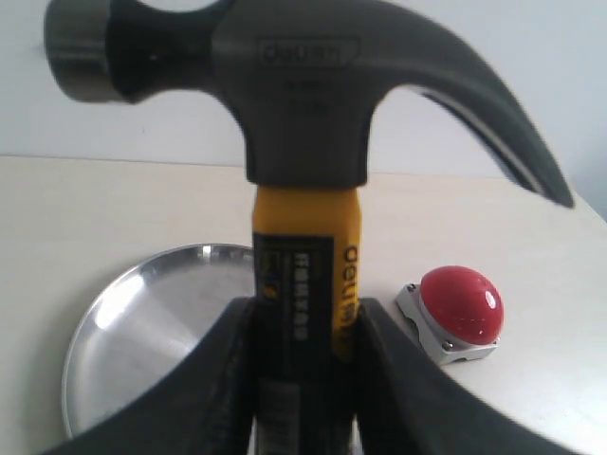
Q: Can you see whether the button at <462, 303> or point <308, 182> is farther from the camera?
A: button at <462, 303>
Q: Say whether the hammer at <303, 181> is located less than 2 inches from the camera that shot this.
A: no
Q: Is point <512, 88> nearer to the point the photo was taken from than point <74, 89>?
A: no
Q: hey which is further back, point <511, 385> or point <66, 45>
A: point <511, 385>
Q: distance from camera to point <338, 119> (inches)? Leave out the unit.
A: 3.3
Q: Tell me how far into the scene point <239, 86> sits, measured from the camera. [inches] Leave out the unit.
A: 3.2
